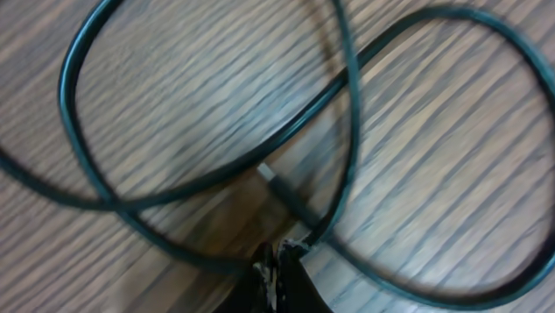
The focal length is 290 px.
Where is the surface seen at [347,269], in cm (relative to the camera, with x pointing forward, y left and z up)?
(11.0, -2.7, -4.4)

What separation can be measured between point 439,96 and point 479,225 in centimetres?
5.5

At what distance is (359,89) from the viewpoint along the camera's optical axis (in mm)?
114

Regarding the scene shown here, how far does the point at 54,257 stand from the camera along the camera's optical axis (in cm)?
10.8

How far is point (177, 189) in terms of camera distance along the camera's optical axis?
0.110 m

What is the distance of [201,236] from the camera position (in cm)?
11.0

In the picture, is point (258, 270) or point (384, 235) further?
point (384, 235)

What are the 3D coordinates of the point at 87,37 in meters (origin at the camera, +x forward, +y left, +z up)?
(0.113, 0.076, 0.048)

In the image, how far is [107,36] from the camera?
11.4cm

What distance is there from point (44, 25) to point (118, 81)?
0.124 ft

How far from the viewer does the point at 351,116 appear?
0.114 m

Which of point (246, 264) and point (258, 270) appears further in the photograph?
point (246, 264)

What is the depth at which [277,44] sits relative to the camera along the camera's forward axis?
0.115 metres

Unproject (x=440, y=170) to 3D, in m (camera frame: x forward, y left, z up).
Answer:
(0.114, -0.066, -0.006)

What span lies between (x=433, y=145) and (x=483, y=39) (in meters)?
0.050

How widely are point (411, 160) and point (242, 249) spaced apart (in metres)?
0.076

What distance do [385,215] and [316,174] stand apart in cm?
3.2

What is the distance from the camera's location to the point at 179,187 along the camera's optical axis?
0.111 metres

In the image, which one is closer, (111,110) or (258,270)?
(258,270)

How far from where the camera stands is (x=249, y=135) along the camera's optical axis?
0.370 feet

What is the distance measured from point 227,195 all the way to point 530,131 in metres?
0.127
